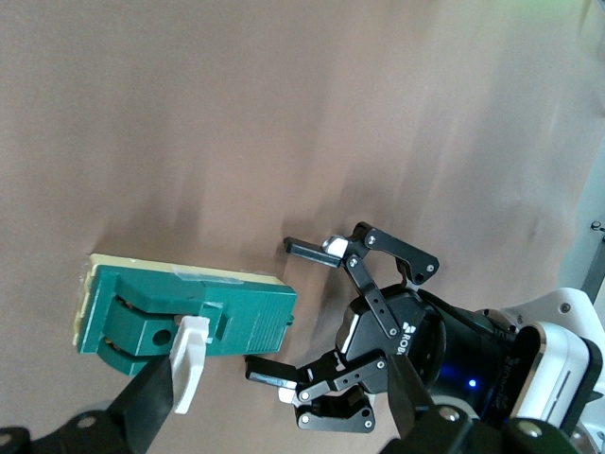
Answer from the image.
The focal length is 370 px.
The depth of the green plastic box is 7 inches.
